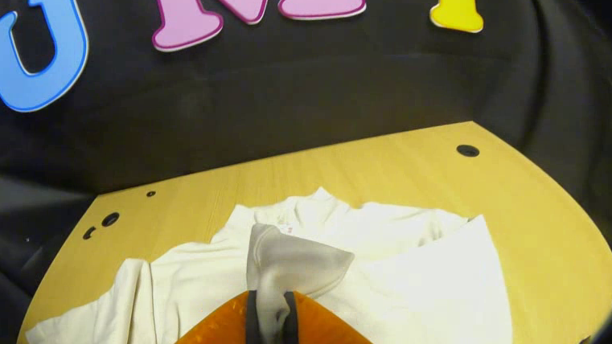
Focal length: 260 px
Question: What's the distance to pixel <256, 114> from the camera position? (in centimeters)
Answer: 50.5

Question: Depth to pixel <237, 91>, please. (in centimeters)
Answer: 45.8

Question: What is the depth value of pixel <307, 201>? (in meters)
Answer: 0.434

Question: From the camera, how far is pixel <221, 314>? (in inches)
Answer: 3.9

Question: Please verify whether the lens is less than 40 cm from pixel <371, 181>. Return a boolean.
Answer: False

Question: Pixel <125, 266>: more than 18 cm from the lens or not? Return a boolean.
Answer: True

